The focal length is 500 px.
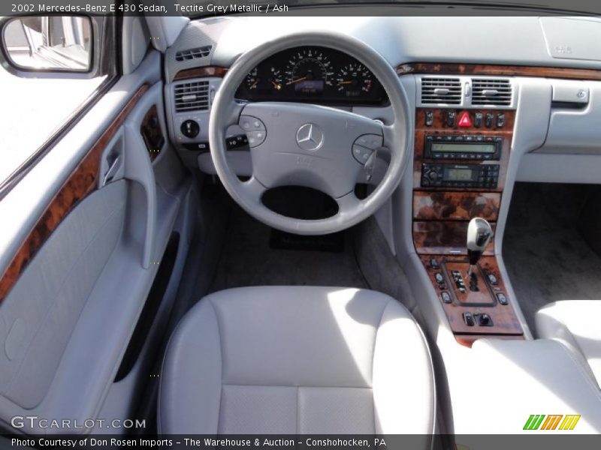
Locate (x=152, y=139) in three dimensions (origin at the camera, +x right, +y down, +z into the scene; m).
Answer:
(-0.50, -0.29, 1.71)

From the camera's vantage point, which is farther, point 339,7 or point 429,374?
point 339,7

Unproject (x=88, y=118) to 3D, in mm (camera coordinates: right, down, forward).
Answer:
(-556, -278, 1321)

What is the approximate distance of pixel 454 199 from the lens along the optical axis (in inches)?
73.2

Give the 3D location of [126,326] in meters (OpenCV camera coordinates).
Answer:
(-0.45, 0.26, 1.30)

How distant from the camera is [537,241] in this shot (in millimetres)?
2598

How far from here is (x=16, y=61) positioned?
5.01 feet

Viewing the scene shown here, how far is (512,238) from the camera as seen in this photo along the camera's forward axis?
103 inches

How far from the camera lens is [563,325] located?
4.63 feet

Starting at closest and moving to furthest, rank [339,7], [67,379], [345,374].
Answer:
[67,379]
[345,374]
[339,7]

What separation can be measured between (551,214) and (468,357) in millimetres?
1680

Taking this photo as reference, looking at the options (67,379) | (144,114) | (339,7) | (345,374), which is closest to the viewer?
(67,379)

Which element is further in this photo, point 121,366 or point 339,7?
point 339,7

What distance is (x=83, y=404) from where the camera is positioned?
1.10 metres

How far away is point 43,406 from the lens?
1.04m

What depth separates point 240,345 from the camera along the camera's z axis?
1373 mm

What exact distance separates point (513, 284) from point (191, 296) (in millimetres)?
1454

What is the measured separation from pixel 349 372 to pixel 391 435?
0.19 m

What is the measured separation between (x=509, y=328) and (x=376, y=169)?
651mm

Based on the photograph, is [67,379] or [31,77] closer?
[67,379]

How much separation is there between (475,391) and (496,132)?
978 millimetres

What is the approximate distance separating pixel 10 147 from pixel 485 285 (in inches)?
56.6

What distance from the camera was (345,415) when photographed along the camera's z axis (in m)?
1.27
